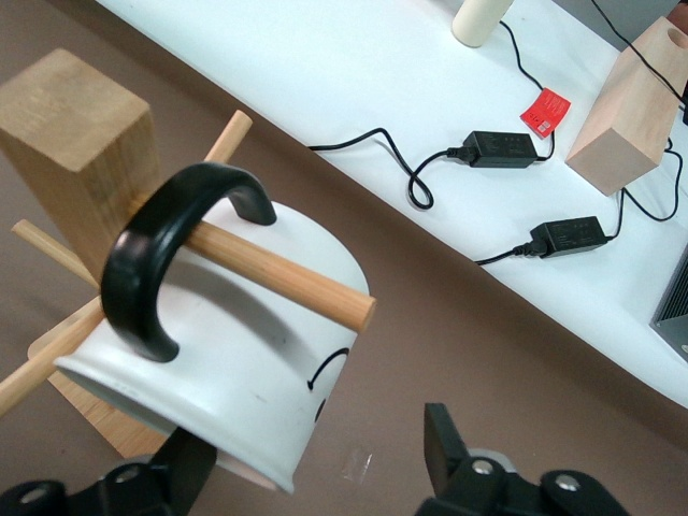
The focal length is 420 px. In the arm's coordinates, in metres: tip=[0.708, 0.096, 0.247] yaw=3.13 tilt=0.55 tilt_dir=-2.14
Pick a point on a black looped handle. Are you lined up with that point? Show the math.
Black looped handle: at (160, 252)
Going straight down, the gripper lands at: (321, 420)
Offset right in the image ≈ -0.056 m
Offset up in the image ≈ 0.037 m
Image right, in the arm's axes = (cos(yaw), sin(yaw)) = (cos(3.13), sin(3.13)) = (-1.000, 0.012)
Image up, in the arm's axes = (-sin(yaw), cos(yaw)) = (-0.012, -1.000)
Move = offset right × image right + offset up × image up = -0.056 × (-1.000, 0.012) + 0.037 × (-0.012, -1.000) = (0.056, -0.038) m
Goal = tip + move = (0.708, 0.096) + (0.056, -0.038) = (0.764, 0.058) m
Distance to move = √(0.056² + (-0.038)²) = 0.068 m
Lined up (within 0.02 m)? 0.068 ≥ 0.02, so no
